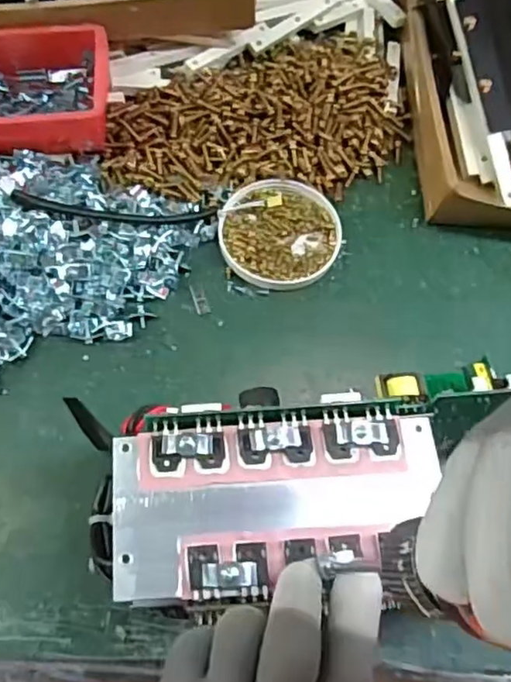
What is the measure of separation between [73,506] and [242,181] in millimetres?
292

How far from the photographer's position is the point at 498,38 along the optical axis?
1.752 ft

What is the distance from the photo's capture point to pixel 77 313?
46.0cm

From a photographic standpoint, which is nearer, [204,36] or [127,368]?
[127,368]

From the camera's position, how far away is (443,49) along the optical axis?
53.2 centimetres

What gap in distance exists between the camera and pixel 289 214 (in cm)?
51.4

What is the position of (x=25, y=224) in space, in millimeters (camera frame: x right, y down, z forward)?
(-177, -90, 454)

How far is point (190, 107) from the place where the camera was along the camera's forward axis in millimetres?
525

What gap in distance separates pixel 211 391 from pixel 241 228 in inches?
5.59

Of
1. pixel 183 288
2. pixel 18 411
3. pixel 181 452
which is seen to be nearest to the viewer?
pixel 181 452

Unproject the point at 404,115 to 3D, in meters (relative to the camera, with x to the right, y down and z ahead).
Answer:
(0.136, -0.208, 0.571)

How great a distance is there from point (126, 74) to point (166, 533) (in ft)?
1.354

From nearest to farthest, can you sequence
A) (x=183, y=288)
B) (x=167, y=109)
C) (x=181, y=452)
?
(x=181, y=452), (x=183, y=288), (x=167, y=109)

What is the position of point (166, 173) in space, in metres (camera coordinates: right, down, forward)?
(-0.077, -0.144, 0.515)

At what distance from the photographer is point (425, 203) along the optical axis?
52.2 cm

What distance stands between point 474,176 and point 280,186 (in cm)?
16.8

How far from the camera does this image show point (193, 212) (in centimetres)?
50.2

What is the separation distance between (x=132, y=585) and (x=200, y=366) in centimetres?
19.3

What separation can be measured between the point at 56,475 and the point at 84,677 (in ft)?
0.420

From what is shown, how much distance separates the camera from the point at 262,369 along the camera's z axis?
464 mm

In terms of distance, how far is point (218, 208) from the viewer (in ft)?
1.660

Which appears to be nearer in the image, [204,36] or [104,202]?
[104,202]
